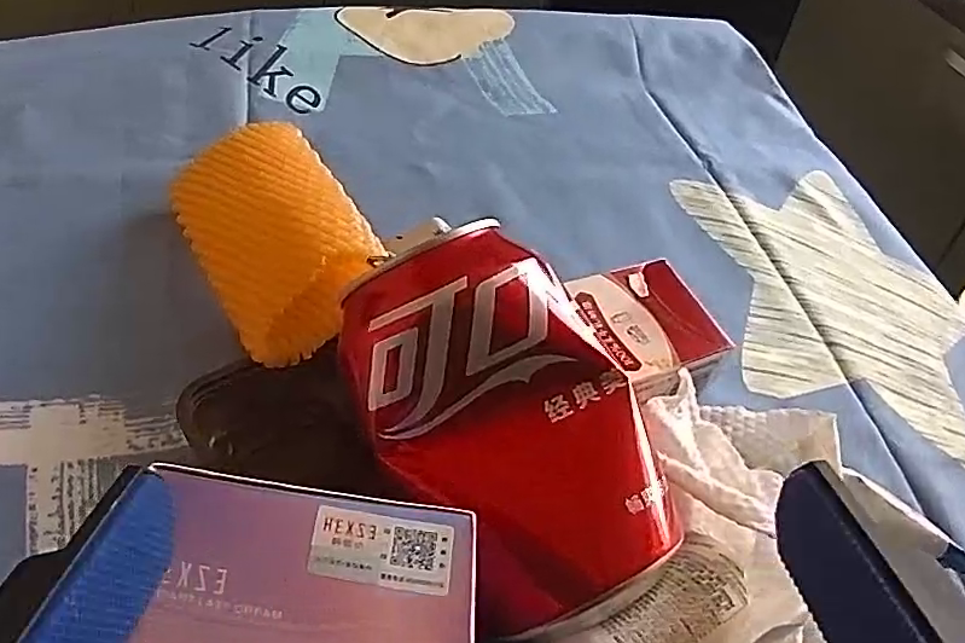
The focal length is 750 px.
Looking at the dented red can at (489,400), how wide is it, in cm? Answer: 6.6 cm
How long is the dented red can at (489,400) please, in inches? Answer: 4.2 in
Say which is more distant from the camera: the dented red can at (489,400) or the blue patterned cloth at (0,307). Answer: the blue patterned cloth
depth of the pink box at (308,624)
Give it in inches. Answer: 5.4 in
